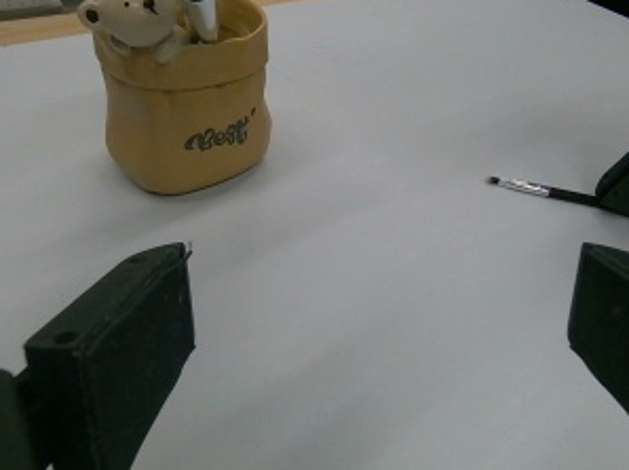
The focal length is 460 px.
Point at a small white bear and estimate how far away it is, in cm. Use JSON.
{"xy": [136, 13], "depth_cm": 16.7}
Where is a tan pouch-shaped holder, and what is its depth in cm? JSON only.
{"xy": [188, 119], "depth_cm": 20.9}
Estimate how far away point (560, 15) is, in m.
0.50
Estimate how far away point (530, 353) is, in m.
0.20
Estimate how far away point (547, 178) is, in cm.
28.8
